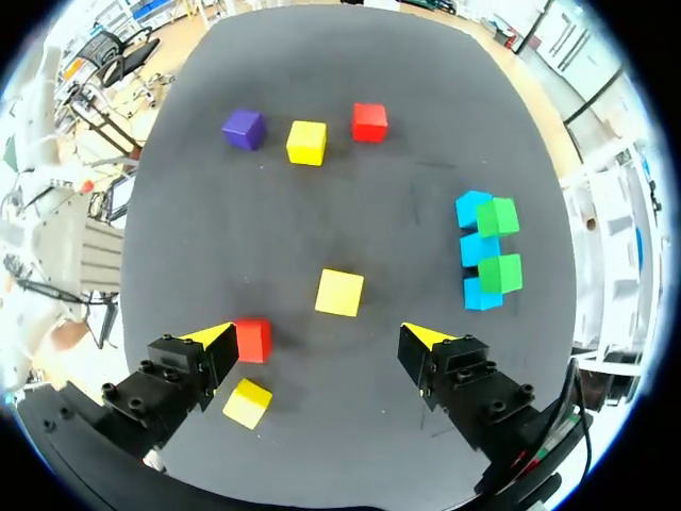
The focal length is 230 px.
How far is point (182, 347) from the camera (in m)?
0.07
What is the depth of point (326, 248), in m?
0.19
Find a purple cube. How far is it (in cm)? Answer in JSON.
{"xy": [243, 128], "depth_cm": 18.0}
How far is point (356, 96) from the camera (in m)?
0.22
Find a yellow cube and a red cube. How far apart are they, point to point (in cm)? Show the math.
Yellow cube: pixel (338, 293), depth ~ 15.7 cm
Red cube: pixel (253, 339), depth ~ 15.0 cm
Gap across the image ~ 7.1 cm
Depth gap = 15.7 - 15.0 = 0.7 cm
Straight-line distance = sqrt(gap across the image**2 + depth gap**2) = sqrt(7.1**2 + 0.7**2) = 7.1 cm
